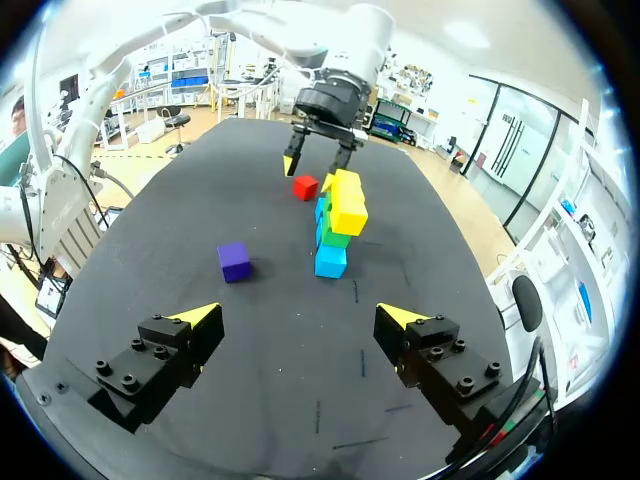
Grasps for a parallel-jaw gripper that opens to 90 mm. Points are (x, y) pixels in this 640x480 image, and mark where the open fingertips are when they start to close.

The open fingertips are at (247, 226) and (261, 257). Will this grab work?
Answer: No

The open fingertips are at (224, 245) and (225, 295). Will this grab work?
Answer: Yes

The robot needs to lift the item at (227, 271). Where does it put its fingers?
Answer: [[212, 271], [256, 261]]

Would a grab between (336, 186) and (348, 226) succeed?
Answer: No

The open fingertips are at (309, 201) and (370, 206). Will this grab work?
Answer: Yes

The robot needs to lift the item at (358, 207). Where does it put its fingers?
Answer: [[313, 210], [369, 219]]

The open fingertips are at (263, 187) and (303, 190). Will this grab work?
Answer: No

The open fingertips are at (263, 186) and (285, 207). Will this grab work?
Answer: No

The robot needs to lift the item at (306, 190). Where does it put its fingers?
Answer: [[285, 189], [323, 192]]

